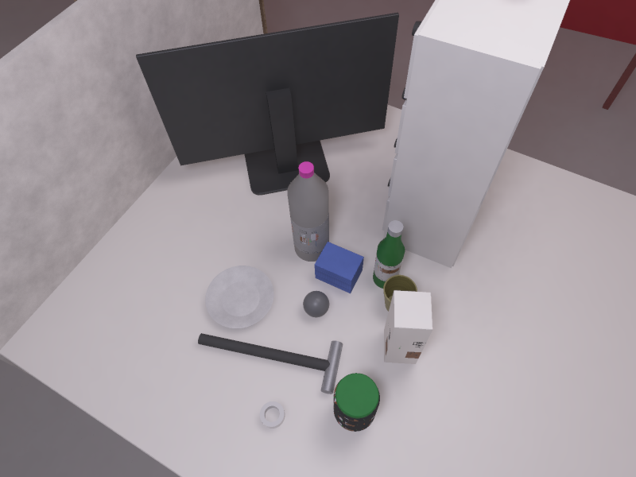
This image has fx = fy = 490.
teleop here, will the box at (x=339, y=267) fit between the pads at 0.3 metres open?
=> Yes
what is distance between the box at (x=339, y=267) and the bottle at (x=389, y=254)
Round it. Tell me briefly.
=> ~0.13 metres
